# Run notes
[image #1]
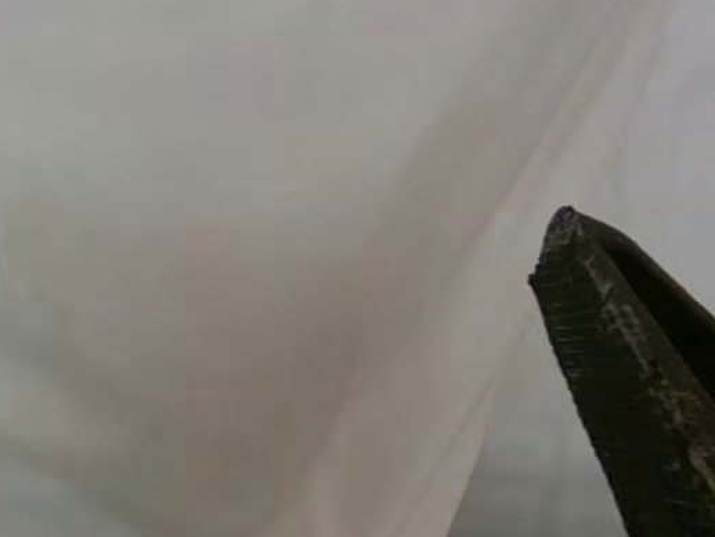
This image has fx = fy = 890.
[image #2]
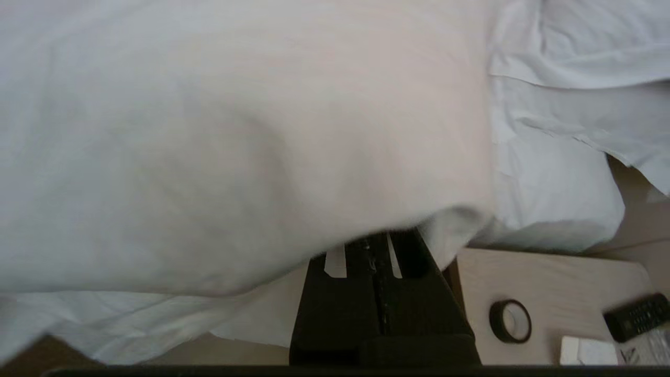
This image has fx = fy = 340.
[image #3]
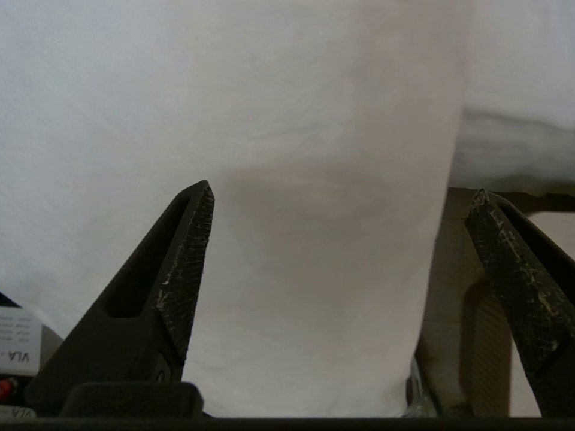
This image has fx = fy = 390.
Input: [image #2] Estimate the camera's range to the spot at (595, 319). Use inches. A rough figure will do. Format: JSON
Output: {"result_in": 21}
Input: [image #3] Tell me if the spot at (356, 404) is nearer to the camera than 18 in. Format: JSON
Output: {"result": true}
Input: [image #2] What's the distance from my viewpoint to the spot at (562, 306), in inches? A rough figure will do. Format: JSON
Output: {"result_in": 20}
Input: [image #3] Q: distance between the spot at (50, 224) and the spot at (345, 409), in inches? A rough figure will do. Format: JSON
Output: {"result_in": 7}
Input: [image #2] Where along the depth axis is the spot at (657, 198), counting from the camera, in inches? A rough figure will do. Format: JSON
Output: {"result_in": 25}
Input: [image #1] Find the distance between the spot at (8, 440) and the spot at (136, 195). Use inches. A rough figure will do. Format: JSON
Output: {"result_in": 3}
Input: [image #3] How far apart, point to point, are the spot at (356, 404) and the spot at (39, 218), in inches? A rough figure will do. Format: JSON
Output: {"result_in": 7}
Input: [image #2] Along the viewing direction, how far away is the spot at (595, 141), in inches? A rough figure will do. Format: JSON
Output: {"result_in": 22}
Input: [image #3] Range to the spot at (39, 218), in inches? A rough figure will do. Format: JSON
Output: {"result_in": 8}
